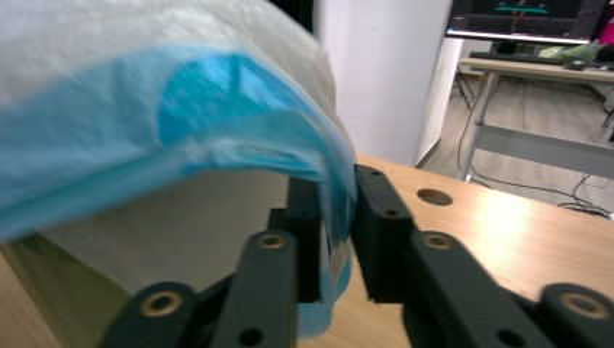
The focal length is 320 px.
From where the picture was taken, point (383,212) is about 8 cm away.
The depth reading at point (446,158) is 222 cm.
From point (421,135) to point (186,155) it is 190 cm.
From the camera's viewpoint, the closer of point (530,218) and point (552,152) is point (530,218).
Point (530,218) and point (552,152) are 147 cm apart.
